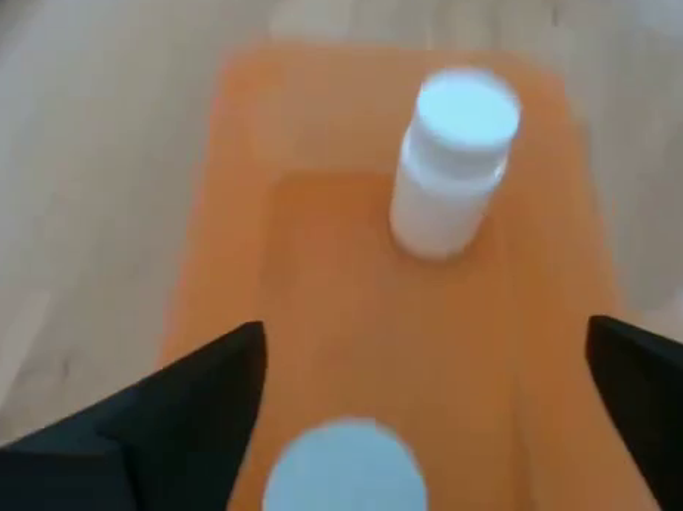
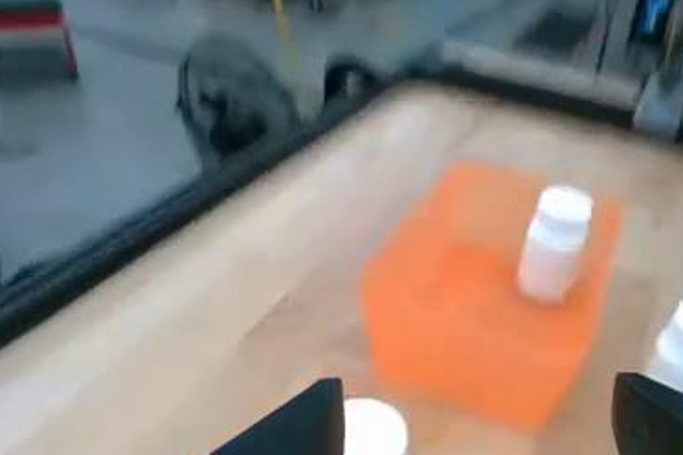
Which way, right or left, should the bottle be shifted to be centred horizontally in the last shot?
left

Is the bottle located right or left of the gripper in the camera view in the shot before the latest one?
right

